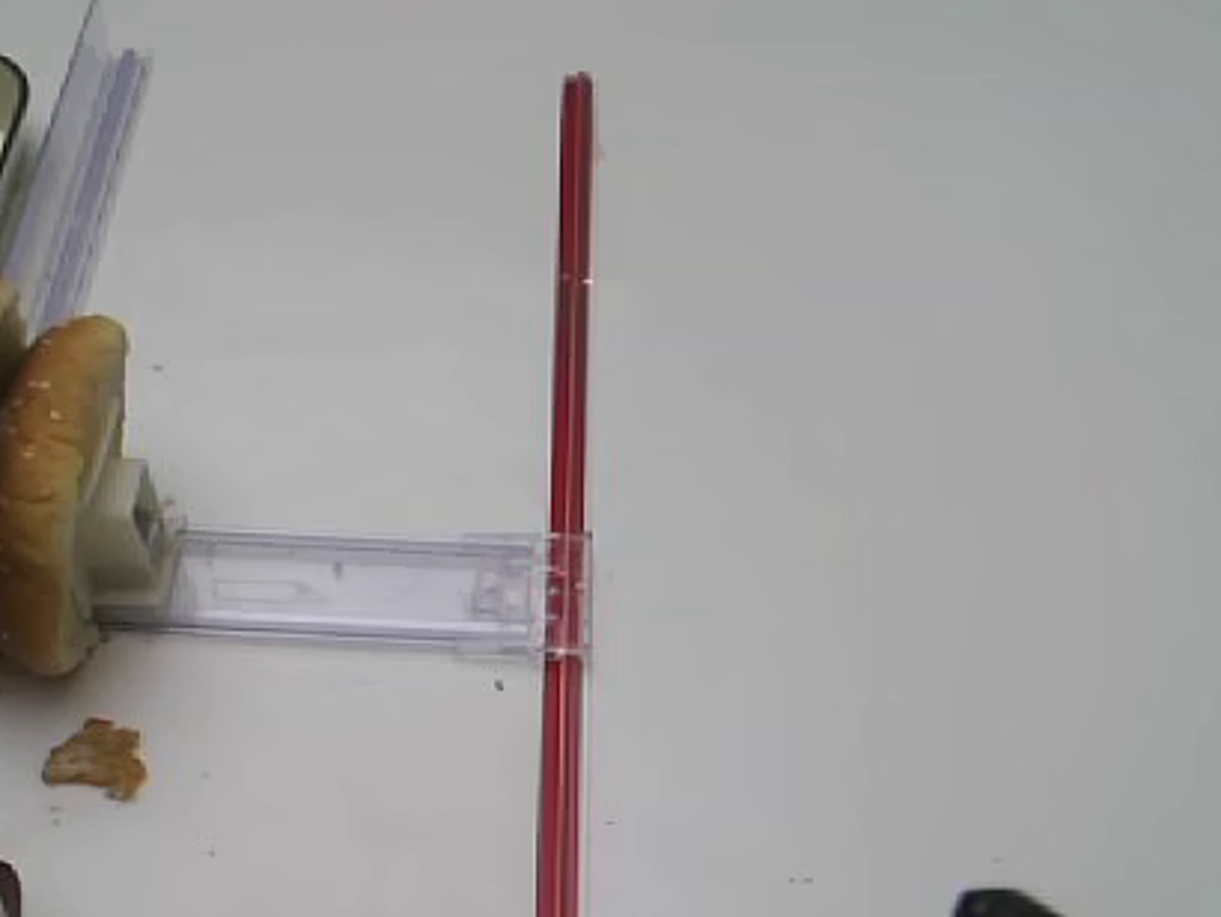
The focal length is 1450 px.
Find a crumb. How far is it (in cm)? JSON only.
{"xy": [105, 754], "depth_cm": 37.3}
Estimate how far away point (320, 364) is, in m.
0.451
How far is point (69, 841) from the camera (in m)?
0.360
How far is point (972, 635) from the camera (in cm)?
39.2
